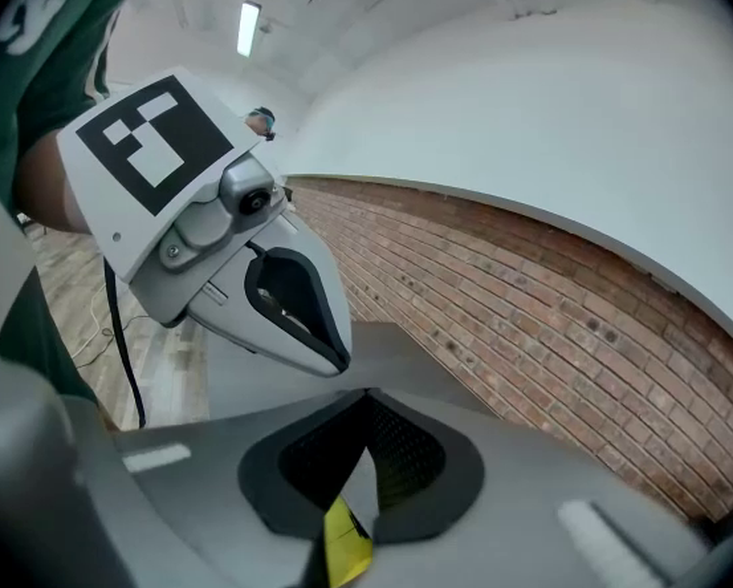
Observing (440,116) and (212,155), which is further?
(440,116)

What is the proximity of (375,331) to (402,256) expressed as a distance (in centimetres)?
45.8

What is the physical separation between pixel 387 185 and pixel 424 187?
0.417 meters

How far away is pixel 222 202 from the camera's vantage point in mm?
99

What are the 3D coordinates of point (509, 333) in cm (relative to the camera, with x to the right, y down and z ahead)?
(52.7, 14.8, 64.1)

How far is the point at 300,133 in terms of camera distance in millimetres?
2838

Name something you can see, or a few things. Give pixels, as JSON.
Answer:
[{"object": "brick wall", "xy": [560, 329]}]

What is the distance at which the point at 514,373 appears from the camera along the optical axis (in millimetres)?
598

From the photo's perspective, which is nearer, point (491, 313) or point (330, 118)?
point (491, 313)

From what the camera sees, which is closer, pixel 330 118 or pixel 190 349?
pixel 190 349

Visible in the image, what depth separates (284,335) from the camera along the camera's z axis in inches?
4.78

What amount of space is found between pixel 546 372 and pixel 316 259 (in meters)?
0.802

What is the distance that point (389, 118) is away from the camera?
110.1 centimetres

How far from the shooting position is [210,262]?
10.5 centimetres

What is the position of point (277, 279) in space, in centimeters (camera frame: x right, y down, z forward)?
(-6.6, -1.1, 14.2)

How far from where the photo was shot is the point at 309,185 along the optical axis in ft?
7.840

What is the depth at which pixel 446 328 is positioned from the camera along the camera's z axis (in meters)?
0.842

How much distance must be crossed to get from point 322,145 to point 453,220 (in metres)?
1.889
